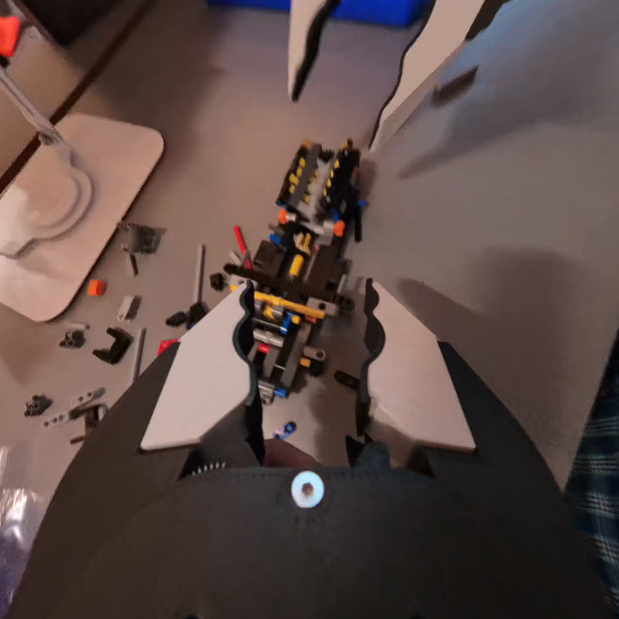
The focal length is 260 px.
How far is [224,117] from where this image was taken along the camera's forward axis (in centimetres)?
27.3

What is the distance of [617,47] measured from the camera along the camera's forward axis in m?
0.22

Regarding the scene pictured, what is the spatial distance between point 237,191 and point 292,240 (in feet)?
0.30

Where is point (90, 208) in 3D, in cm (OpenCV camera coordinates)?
(-22.5, -10.4, 26.7)

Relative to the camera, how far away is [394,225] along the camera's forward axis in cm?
20.9

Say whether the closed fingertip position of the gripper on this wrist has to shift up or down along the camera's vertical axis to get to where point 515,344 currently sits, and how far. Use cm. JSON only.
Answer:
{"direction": "down", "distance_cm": 3.8}

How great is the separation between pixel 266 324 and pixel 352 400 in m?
0.08

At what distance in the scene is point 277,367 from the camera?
17.9cm

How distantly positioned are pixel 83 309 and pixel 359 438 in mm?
266

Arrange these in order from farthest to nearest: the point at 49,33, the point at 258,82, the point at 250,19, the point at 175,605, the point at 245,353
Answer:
the point at 49,33 → the point at 250,19 → the point at 258,82 → the point at 245,353 → the point at 175,605

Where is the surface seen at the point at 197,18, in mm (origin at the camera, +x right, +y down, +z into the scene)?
(-142, -367, 327)

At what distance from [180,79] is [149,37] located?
102mm

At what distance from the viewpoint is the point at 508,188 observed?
0.657ft

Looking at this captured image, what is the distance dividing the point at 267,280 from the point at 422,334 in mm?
125

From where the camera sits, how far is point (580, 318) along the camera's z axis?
169mm

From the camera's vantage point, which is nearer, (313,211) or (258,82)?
(313,211)

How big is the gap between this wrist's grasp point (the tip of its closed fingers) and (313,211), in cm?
7.7

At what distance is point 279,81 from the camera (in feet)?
0.90

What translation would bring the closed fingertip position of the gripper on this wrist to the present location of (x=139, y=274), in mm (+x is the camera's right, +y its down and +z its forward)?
(-157, -17, 88)

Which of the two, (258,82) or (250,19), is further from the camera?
(250,19)

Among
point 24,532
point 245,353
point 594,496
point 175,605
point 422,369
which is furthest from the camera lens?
point 24,532

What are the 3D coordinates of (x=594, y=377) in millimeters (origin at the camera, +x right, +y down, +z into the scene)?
(175, 42, 159)

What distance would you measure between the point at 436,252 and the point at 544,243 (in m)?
0.07

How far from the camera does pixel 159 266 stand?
23.8cm

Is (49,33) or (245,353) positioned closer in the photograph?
(245,353)

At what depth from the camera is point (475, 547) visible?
42 millimetres

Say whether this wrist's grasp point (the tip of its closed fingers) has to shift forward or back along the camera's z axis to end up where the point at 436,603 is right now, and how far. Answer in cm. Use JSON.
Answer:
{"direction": "back", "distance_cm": 11.4}
